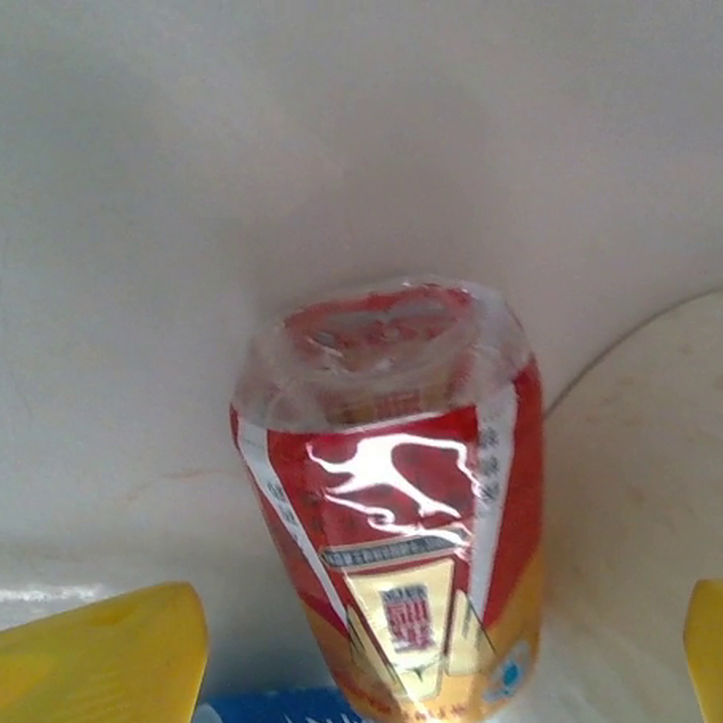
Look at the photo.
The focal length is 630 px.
How far is the red bottle from my fingertips, in meters? -> 0.022 m.
